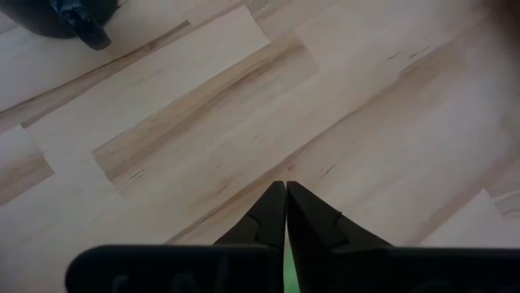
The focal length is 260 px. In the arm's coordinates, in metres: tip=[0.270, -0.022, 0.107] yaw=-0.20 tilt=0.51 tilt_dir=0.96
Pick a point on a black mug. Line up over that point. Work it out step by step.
Black mug: at (47, 24)
Spot straight below the gripper: (244, 187)
Gap right in the picture ~ -0.146 m
Gap up in the picture ~ 0.117 m
Picture right, in the arm's axes = (cos(yaw), sin(yaw)) = (cos(-0.20), sin(-0.20)) = (0.980, -0.199)
Picture up, in the arm's axes = (-sin(yaw), cos(yaw)) = (0.199, 0.980)
Move = gap right * picture right + gap up * picture up = -0.146 * (0.980, -0.199) + 0.117 * (0.199, 0.980) = (-0.120, 0.144) m
New position = tip + move = (0.270, -0.022) + (-0.120, 0.144) = (0.150, 0.122) m
Distance to move = sqrt((-0.120)**2 + 0.144**2) = 0.187 m
Lined up already (within 0.02 m)? 0.187 >= 0.02, so no
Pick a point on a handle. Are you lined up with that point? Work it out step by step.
Handle: at (75, 17)
Spot straight below the gripper: (244, 187)
Gap right in the picture ~ -0.112 m
Gap up in the picture ~ 0.103 m
Picture right, in the arm's axes = (cos(yaw), sin(yaw)) = (cos(-0.20), sin(-0.20)) = (0.980, -0.199)
Picture up, in the arm's axes = (-sin(yaw), cos(yaw)) = (0.199, 0.980)
Move = gap right * picture right + gap up * picture up = -0.112 * (0.980, -0.199) + 0.103 * (0.199, 0.980) = (-0.089, 0.123) m
New position = tip + move = (0.270, -0.022) + (-0.089, 0.123) = (0.181, 0.101) m
Distance to move = sqrt((-0.089)**2 + 0.123**2) = 0.152 m
Lined up (within 0.02 m)? 0.152 >= 0.02, so no
